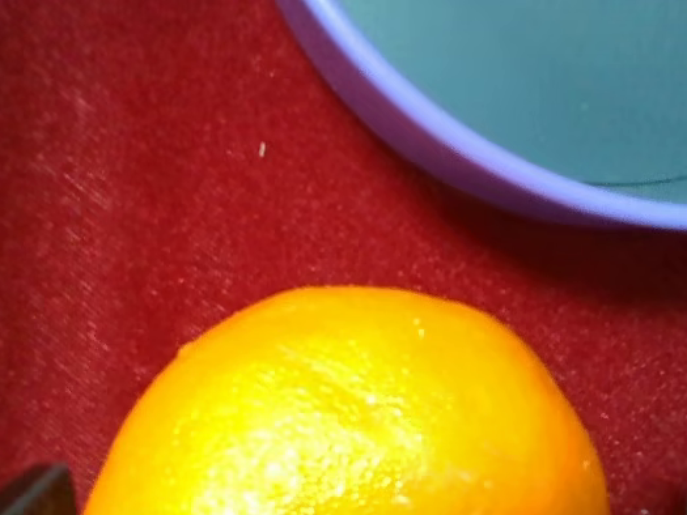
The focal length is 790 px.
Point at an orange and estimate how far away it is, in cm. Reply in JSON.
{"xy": [360, 455], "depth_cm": 9.2}
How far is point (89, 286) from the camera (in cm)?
13.9
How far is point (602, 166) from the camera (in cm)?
15.1
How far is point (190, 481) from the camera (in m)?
0.09
